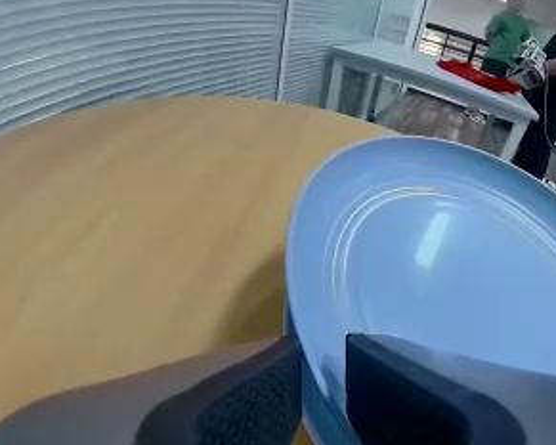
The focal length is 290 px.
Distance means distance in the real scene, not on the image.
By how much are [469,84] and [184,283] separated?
4.714 ft

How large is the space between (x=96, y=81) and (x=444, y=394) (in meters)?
0.72

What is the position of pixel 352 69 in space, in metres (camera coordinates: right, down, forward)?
(0.433, -0.928, 1.563)

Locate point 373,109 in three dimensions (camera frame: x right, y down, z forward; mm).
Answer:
(809, -975, 2278)

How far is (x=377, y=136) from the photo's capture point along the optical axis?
1.599 feet

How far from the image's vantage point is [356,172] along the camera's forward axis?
15.9cm

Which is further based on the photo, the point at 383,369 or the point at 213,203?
the point at 213,203

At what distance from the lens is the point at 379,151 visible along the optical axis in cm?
16.5

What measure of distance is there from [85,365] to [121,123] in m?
0.41

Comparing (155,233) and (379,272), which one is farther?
(155,233)

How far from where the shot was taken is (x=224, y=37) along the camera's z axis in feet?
2.46

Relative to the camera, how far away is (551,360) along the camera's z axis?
0.403 feet

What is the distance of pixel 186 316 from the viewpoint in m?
0.22

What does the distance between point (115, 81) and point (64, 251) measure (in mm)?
486

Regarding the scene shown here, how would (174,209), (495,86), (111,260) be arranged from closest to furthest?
(111,260) < (174,209) < (495,86)

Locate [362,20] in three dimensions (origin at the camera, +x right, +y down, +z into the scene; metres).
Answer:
(0.470, -1.206, 1.427)

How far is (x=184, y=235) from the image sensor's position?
0.28m

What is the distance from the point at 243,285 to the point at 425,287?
148mm

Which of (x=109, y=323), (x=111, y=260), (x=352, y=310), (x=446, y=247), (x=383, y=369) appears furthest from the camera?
(x=111, y=260)

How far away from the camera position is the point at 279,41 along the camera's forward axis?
37.60 inches

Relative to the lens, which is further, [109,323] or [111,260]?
[111,260]

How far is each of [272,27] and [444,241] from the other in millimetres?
1011

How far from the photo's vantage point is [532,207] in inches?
6.37
